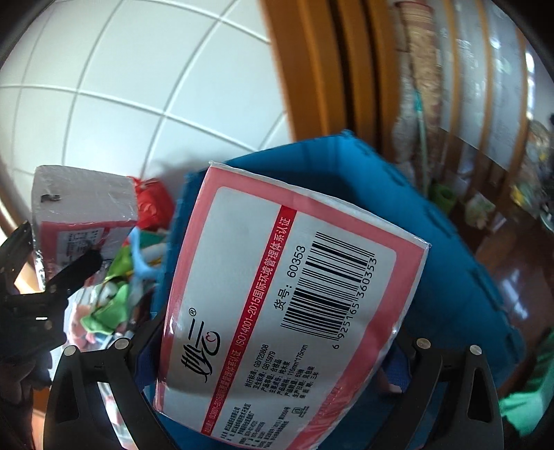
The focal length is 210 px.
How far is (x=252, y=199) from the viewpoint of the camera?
6.3cm

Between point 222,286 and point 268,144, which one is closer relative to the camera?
point 222,286

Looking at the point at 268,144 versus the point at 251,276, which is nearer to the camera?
the point at 251,276

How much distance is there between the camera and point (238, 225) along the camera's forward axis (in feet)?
0.21

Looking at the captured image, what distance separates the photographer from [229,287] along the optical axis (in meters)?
0.06

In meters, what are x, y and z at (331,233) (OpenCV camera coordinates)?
(0.017, 0.001, 0.063)

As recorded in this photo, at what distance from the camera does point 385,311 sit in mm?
64

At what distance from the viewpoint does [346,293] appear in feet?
0.21

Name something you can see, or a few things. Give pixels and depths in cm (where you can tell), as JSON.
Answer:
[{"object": "large blue fabric storage bin", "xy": [460, 263]}, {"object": "printed barcode label", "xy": [328, 287], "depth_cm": 6.4}]

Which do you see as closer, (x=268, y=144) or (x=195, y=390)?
(x=195, y=390)

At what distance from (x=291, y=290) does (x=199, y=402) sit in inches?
2.62

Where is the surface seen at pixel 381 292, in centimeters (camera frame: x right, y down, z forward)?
(3.6, 2.1, 6.4)

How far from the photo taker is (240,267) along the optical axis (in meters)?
0.06

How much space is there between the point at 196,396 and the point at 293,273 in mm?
68

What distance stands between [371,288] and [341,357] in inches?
1.08

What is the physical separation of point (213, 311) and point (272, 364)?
2.8 centimetres

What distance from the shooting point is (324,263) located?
0.209ft

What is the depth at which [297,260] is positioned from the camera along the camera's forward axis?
0.209 feet
